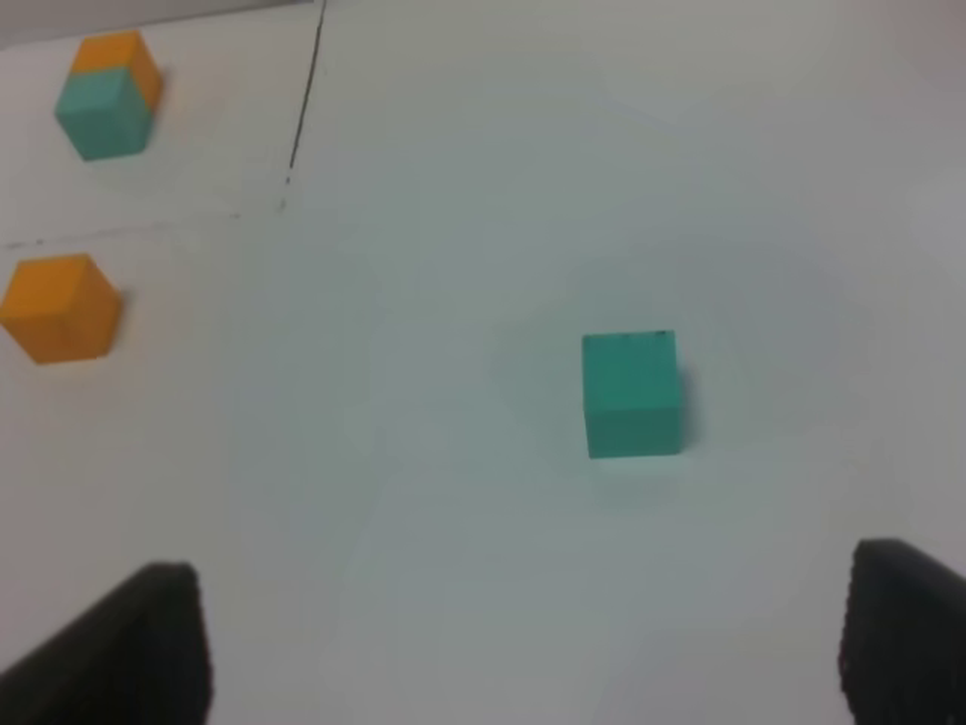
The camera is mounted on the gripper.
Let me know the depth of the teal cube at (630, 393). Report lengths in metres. Around 0.382 metres.
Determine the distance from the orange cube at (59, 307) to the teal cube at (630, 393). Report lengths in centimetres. I get 28.4 centimetres.
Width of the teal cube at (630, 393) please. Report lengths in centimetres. It's about 4.1 centimetres across.
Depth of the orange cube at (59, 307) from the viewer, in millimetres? About 459 millimetres from the camera.
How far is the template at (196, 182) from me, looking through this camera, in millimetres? That's 566 millimetres.
